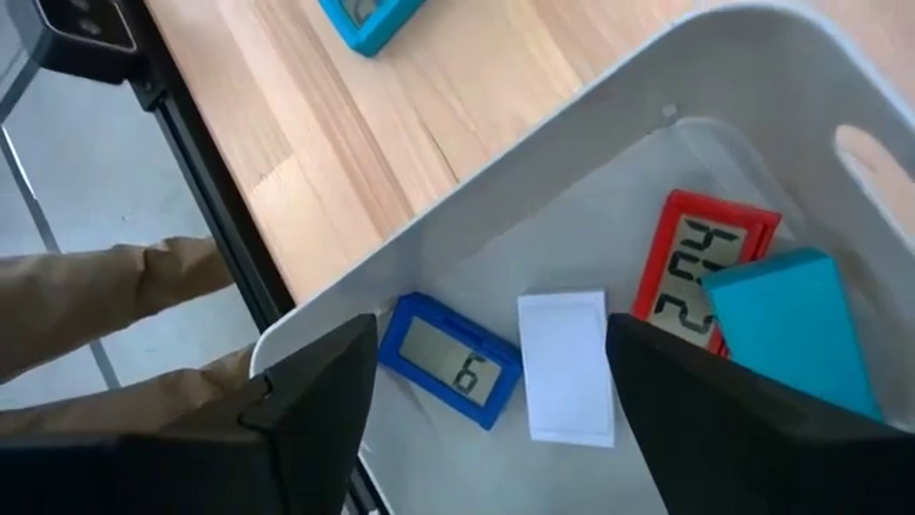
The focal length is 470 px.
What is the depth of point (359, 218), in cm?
24.2
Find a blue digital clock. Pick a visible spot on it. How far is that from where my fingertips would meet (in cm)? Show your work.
Where the fingertips would meet: pixel (500, 333), depth ≈ 10.9 cm
Blue digital clock: pixel (439, 349), depth ≈ 21.3 cm
Ahead = object depth - fingertip depth = 21.3 - 10.9 = 10.4 cm
Right of the fingertips ≈ -1.8 cm
Down from the fingertips ≈ 2.5 cm
Distance = sqrt(ahead^2 + right^2 + down^2) = sqrt(10.4^2 + (-1.8)^2 + 2.5^2) = 10.8 cm
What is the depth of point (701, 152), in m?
0.175
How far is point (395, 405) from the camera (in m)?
0.215
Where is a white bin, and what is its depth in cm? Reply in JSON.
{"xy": [712, 116], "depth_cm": 17.2}
